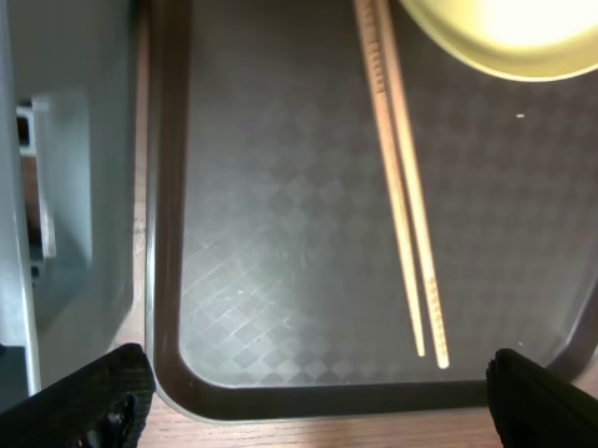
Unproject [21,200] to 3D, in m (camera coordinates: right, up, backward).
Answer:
(-0.064, 0.005, -0.096)

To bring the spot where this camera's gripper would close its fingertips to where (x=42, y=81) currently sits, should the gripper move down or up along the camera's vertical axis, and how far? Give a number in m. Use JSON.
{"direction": "up", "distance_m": 0.068}

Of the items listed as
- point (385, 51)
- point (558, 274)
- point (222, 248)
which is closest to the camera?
point (385, 51)

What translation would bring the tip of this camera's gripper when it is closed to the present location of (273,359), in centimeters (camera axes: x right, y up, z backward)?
(-1.9, -4.6, -14.6)

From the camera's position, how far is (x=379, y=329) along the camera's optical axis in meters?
0.248

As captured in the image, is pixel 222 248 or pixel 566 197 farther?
pixel 566 197

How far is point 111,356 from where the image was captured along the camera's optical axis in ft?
0.283

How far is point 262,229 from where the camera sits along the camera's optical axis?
0.210m

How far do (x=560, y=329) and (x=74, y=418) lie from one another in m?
0.309

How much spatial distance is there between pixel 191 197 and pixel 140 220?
0.027 m

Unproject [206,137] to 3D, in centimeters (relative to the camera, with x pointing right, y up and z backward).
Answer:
(-4.3, 4.0, -18.9)

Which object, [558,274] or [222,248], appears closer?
[222,248]

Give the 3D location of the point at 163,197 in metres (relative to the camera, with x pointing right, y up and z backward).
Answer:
(-0.062, 0.012, -0.191)

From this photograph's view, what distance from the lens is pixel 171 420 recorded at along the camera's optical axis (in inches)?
9.70

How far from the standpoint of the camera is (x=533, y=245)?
0.246m

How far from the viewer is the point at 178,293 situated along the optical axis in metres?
0.215

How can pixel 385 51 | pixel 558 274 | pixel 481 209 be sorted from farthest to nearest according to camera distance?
1. pixel 558 274
2. pixel 481 209
3. pixel 385 51

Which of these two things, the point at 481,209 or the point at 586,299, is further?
the point at 586,299

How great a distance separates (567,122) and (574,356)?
17.7cm

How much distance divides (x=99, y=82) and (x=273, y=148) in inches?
3.21

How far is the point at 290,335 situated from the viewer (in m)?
0.237

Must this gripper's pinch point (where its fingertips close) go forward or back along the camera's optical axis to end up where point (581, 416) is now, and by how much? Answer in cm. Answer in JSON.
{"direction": "back", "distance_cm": 3.3}

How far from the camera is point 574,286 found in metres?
0.266

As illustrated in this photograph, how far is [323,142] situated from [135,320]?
0.135 meters

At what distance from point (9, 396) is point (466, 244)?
0.765ft

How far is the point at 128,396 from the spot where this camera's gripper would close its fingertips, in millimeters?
42

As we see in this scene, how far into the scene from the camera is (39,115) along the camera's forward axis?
121 mm
